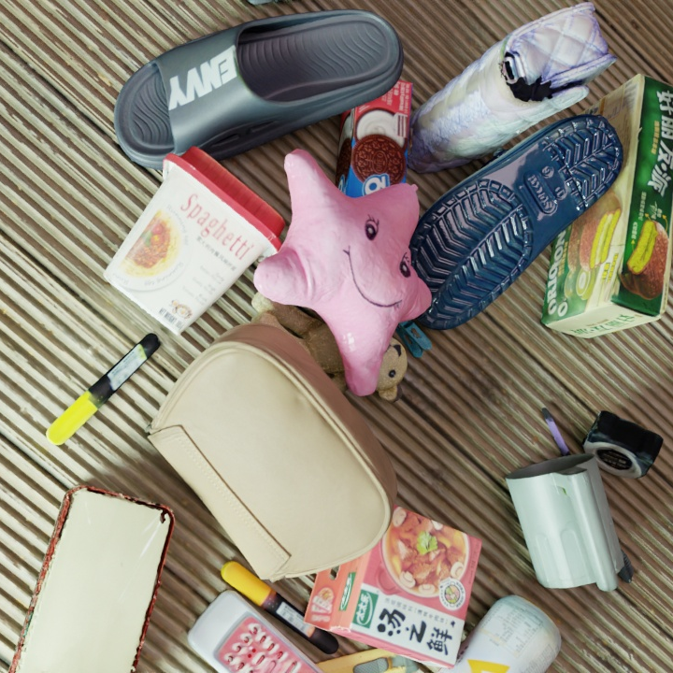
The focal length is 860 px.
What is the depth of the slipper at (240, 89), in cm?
74.1
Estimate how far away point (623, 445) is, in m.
0.811
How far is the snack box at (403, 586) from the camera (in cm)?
73.6
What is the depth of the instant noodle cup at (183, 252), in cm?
70.7
